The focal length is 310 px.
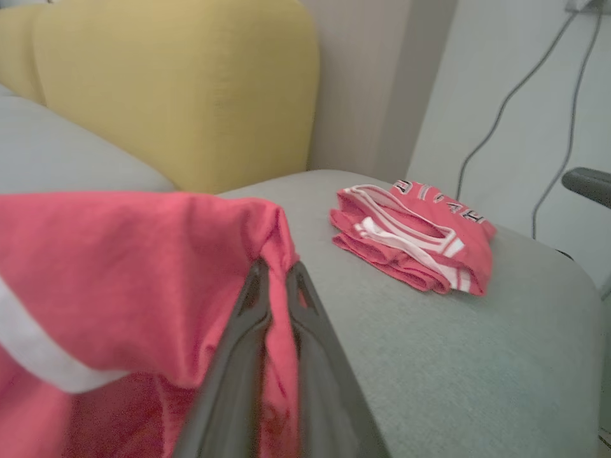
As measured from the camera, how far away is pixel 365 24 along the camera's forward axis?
648 millimetres

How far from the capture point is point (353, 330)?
0.257m

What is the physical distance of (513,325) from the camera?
308 millimetres

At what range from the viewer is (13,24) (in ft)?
3.795

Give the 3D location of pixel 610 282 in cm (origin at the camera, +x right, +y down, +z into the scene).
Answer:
(61.1, 10.7, 64.8)

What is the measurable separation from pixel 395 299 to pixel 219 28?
1.654 feet

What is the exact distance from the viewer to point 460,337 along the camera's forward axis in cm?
28.0

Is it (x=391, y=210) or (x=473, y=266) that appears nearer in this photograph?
(x=473, y=266)

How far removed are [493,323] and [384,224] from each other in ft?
0.468

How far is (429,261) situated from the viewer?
332 millimetres

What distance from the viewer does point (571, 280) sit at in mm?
408

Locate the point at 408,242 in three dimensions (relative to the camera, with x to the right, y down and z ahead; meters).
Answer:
(0.109, 0.015, 0.344)

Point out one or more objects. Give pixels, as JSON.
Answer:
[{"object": "cloth", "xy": [122, 274]}]

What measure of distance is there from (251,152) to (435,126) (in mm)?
496

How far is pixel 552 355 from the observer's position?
0.936 ft

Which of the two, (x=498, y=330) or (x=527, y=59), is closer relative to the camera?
(x=498, y=330)

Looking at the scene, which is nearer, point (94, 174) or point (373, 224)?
point (373, 224)

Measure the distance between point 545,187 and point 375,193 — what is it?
490mm
